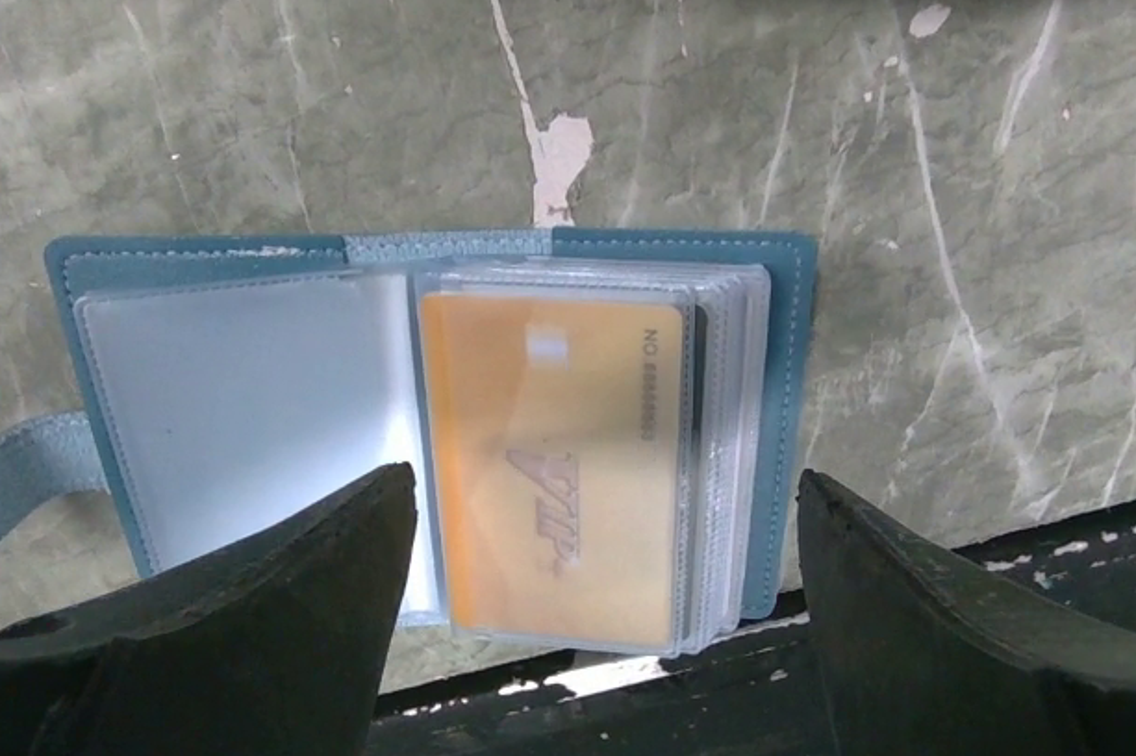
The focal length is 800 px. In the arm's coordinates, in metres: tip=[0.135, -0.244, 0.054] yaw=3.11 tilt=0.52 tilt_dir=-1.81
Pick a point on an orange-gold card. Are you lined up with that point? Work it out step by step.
Orange-gold card: pixel (555, 371)
Going straight down, the gripper lands at: (596, 433)
Gap right in the picture ≈ -0.008 m
Gap up in the picture ≈ 0.014 m
Picture right, in the arm's axes = (cos(yaw), sin(yaw)) = (cos(3.11), sin(3.11)) = (-1.000, 0.032)
Picture up, in the arm's axes = (-sin(yaw), cos(yaw)) = (-0.032, -1.000)
Move = gap right × picture right + gap up × picture up = -0.008 × (-1.000, 0.032) + 0.014 × (-0.032, -1.000) = (0.008, -0.014) m
Target = tip + move = (0.135, -0.244) + (0.008, -0.014) = (0.143, -0.258) m
Distance to move = √(0.008² + (-0.014)²) = 0.016 m
Lined up (within 0.02 m)? 0.016 < 0.02, so yes
